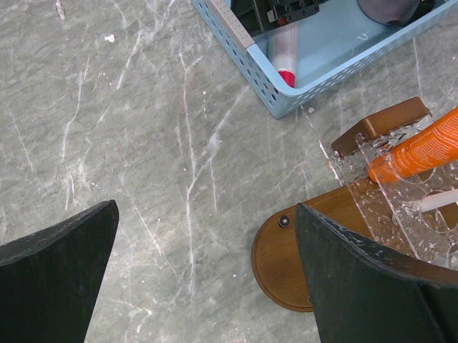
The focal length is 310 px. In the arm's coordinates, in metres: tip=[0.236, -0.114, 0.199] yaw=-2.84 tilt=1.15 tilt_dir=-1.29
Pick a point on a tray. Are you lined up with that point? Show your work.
Tray: pixel (346, 41)
Spot straight below the gripper: (203, 235)
Gap right in the image ≈ 0.172 m
Gap up in the image ≈ 0.240 m
Image right, in the arm's axes = (cos(yaw), sin(yaw)) = (cos(-2.84), sin(-2.84)) = (-0.955, -0.297)
Image up, in the arm's axes = (-sin(yaw), cos(yaw)) = (0.297, -0.955)
Move = gap right * image right + gap up * image up = 0.172 * (-0.955, -0.297) + 0.240 * (0.297, -0.955) = (-0.093, -0.280) m
Goal = tip + move = (0.236, -0.114) + (-0.093, -0.280) = (0.143, -0.394) m
Distance to move = sqrt((-0.093)^2 + (-0.280)^2) = 0.295 m
Lined up (within 0.02 m)? 0.295 >= 0.02, so no
